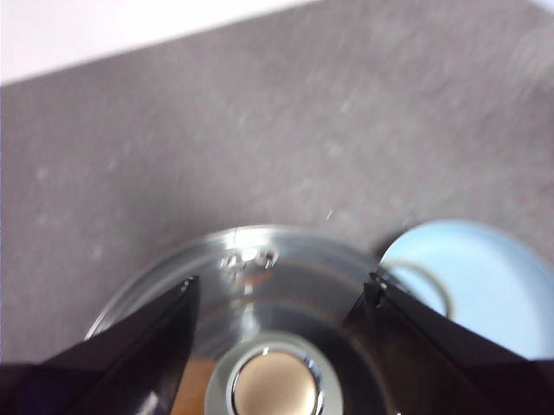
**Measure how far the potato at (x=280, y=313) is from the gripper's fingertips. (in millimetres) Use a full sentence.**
I can't find the potato in this picture.

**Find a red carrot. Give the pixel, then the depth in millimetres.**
The camera can't see the red carrot from here.

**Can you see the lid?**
Yes

